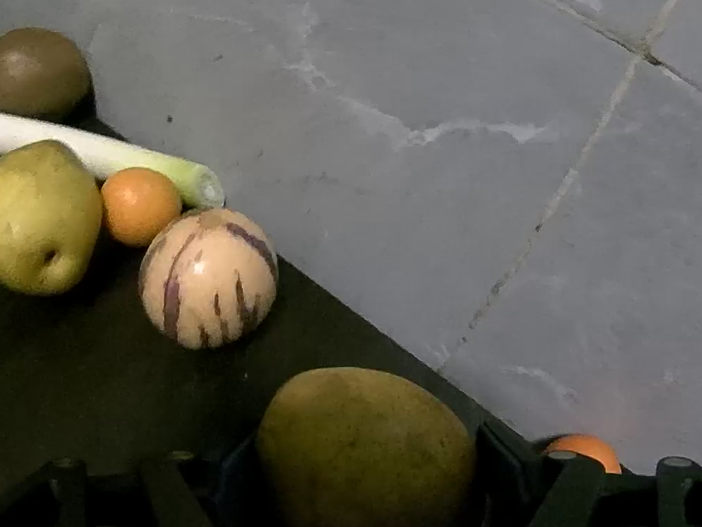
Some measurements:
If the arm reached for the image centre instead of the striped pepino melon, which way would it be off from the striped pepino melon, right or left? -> right
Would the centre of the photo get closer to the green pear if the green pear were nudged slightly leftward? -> no
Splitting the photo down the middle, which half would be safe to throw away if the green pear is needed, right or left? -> right
